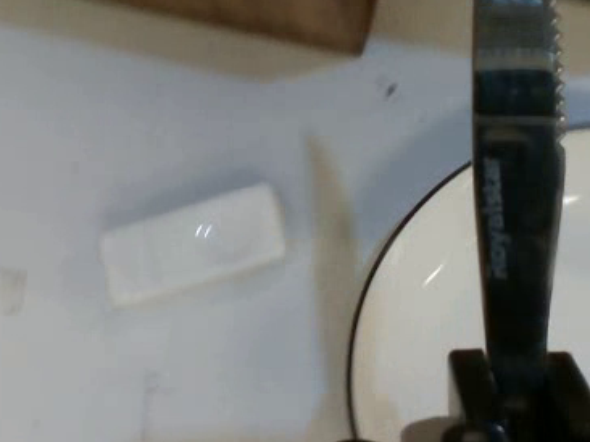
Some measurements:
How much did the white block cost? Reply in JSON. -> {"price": null, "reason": "can't tell from the photo"}
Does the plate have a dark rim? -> Yes, a dark rim.
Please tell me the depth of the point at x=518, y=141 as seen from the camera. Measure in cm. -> 15.3 centimetres
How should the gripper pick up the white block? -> Close the jaws gently across its narrower sides and lift it straight up.
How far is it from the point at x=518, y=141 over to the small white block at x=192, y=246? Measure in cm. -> 24.7 centimetres
